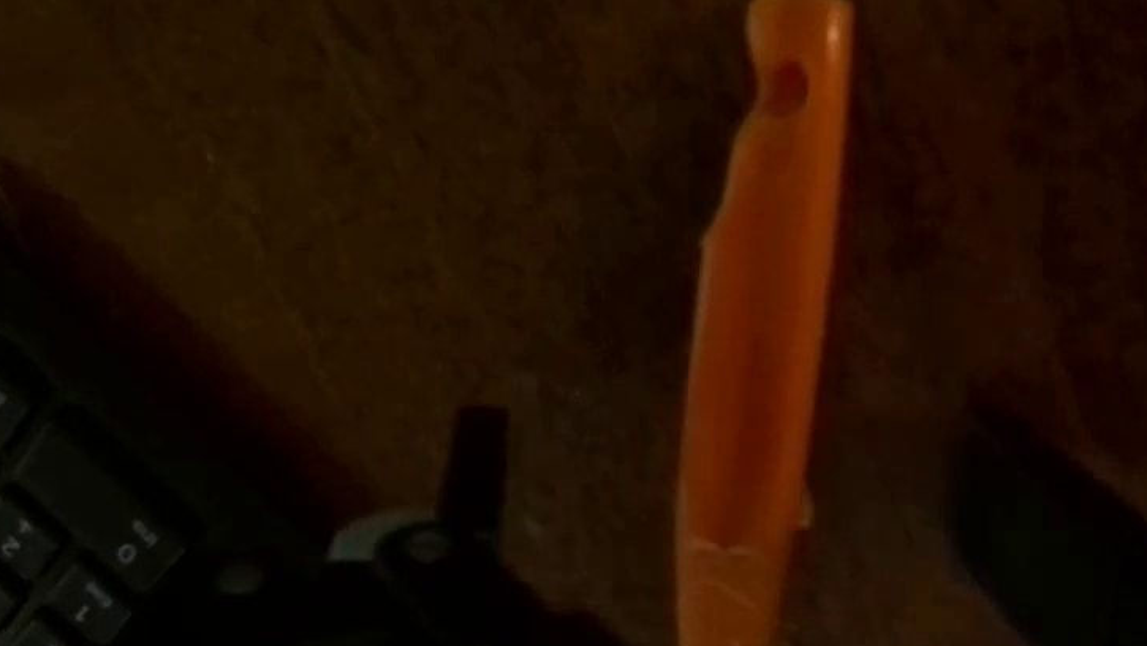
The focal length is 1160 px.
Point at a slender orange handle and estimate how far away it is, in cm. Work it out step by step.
Pixel: (768, 255)
Edge pixels: (692, 348), (820, 363)
Size in pixels = sqrt((820 - 692)^2 + (363 - 348)^2) = 129 px
Physical size ≈ 1.7 cm
Depth = focal length * physical size / size in pixels = 1160 * 1.7 / 129 = 15.3 cm
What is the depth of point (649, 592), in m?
0.198
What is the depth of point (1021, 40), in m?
0.142
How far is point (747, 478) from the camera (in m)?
0.161
